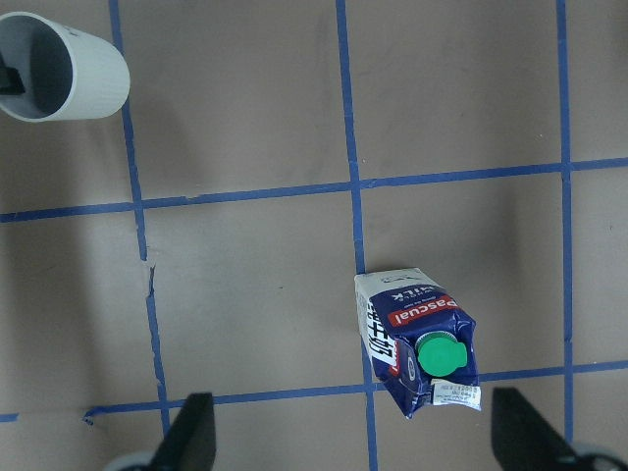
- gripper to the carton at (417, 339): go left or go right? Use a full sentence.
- With respect to the fingers, the carton at (417, 339) is located on the right.
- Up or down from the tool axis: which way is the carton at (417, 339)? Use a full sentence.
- In the gripper's own frame, pointing straight at the carton at (417, 339) requires the gripper to move down.
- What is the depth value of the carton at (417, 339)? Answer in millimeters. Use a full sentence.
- The carton at (417, 339) sits 347 millimetres from the camera.
